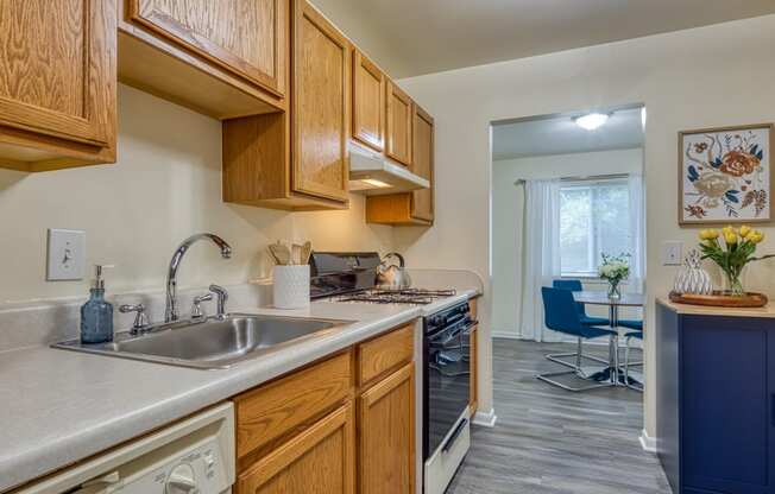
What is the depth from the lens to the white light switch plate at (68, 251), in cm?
112.4
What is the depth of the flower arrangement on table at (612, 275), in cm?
369.9
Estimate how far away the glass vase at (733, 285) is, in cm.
206.2
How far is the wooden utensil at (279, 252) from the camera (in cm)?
179.1
